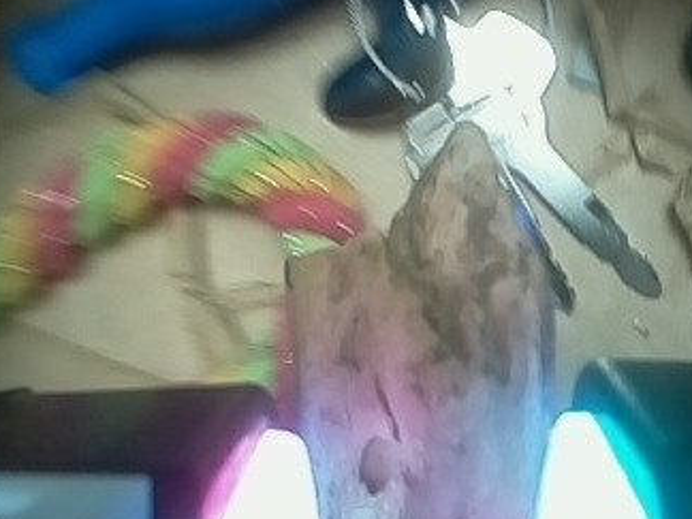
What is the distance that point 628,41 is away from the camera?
159mm

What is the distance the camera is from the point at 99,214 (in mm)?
164

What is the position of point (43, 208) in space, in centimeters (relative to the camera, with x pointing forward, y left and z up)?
(16.5, 7.0, 1.2)

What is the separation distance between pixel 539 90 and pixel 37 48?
117 mm

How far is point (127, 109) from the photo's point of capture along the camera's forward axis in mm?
166

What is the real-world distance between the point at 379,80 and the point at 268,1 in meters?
0.031

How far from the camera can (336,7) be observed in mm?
166

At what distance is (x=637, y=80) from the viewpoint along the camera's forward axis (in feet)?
0.521

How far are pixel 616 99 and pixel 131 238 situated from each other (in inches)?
4.62

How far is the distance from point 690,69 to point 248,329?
0.392 ft

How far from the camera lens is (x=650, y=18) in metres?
0.158

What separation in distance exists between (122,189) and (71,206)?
0.48 inches

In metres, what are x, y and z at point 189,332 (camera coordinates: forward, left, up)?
(0.163, 0.035, -0.016)

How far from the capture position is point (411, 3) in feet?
0.528

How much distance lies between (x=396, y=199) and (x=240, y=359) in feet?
0.165

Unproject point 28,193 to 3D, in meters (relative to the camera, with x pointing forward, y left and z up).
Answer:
(0.166, 0.074, 0.015)

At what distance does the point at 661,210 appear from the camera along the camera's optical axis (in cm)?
15.9

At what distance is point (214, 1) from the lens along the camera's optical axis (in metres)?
0.149
